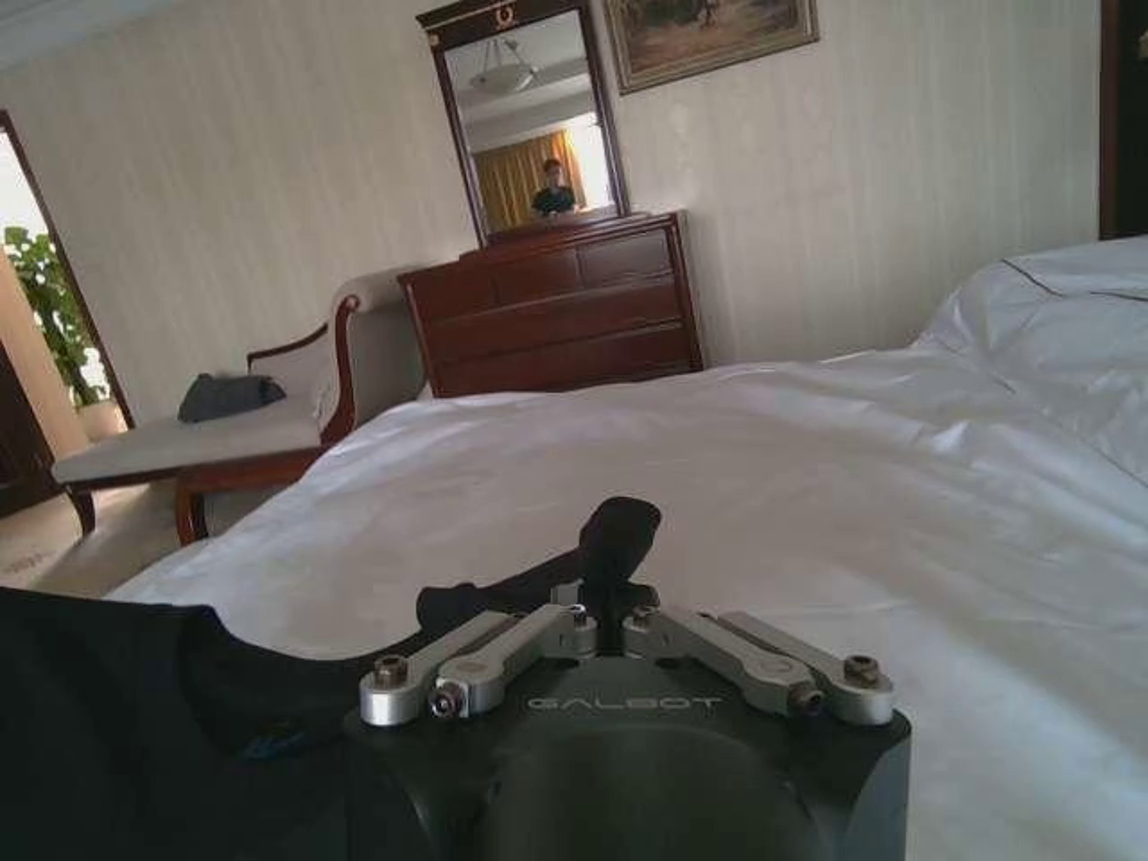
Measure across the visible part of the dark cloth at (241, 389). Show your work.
True size ≈ 43.8 cm
Edges: (184, 401), (275, 383)
Apparent size = √((275 - 184)² + (401 - 383)²) = 93 px
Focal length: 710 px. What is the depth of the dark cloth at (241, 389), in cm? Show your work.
Distance from the camera = focal length · true size / apparent size = 710 · 43.8 / 93 = 334.4 cm
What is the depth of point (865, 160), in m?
2.812
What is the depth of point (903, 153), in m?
2.777
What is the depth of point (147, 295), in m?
3.729
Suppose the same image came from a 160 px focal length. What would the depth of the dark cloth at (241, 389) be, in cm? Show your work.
Distance from the camera = focal length · true size / apparent size = 160 · 43.8 / 93 = 75.4 cm
